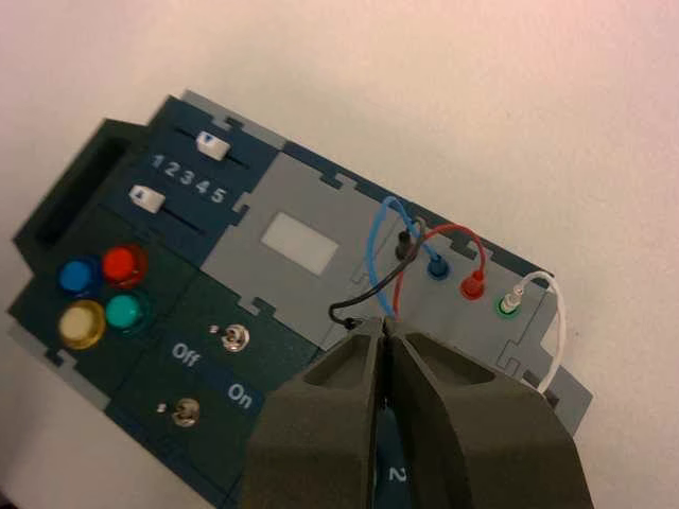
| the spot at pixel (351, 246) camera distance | 293 mm |
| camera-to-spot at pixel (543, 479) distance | 69 mm |
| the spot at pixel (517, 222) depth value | 367 mm |
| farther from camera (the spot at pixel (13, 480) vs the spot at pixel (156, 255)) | The spot at pixel (13, 480) |
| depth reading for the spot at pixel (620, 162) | 365 mm |
